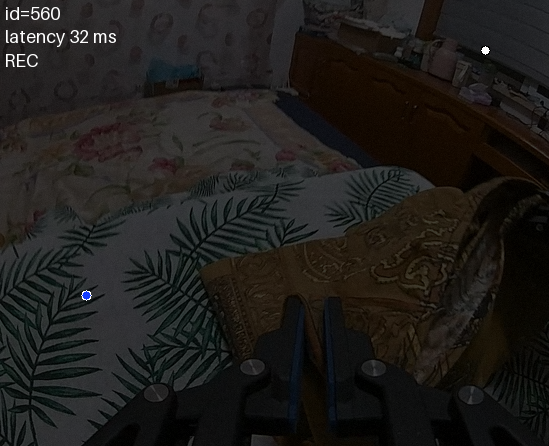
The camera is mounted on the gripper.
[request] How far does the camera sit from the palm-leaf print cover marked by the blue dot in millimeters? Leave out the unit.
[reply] 205
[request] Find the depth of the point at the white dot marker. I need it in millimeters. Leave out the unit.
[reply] 1233
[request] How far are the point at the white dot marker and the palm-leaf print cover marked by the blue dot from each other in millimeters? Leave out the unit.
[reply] 1909
